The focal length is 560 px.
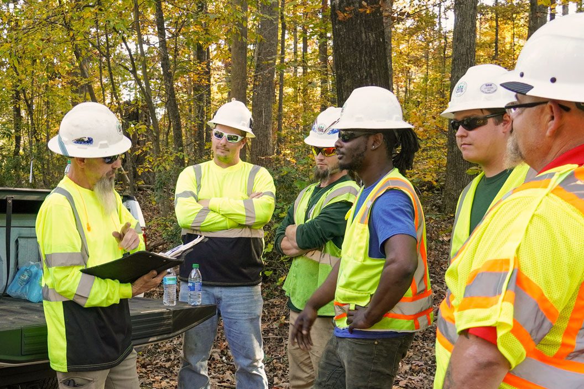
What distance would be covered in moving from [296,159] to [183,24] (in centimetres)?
401

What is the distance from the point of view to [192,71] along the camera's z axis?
1328 centimetres

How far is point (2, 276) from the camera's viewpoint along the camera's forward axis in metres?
5.34

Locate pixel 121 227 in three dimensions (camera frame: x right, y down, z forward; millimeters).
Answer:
(-1130, 222, 3699)

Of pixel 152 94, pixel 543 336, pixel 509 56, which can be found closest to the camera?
pixel 543 336

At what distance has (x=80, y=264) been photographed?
10.8 feet

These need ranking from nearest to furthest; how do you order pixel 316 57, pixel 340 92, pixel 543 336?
pixel 543 336 → pixel 340 92 → pixel 316 57

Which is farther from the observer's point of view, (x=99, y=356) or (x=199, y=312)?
(x=199, y=312)

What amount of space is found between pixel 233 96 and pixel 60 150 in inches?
265

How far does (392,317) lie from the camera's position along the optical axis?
3.02 metres

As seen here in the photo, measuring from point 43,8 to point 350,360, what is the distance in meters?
11.2

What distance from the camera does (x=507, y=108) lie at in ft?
5.52

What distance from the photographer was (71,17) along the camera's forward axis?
419 inches

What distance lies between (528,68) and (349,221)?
6.30 feet

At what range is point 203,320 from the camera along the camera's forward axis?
15.9 ft

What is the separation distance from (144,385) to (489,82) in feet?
15.0

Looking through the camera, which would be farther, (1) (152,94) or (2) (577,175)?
(1) (152,94)

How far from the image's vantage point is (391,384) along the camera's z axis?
309 centimetres

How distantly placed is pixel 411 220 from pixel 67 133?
86.5 inches

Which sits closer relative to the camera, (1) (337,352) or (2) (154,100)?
(1) (337,352)

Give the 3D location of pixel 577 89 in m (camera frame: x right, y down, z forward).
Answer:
(0.77, -0.28, 1.50)

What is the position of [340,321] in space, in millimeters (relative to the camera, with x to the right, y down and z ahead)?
(277, 726, 3184)

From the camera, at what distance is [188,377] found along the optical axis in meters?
4.95
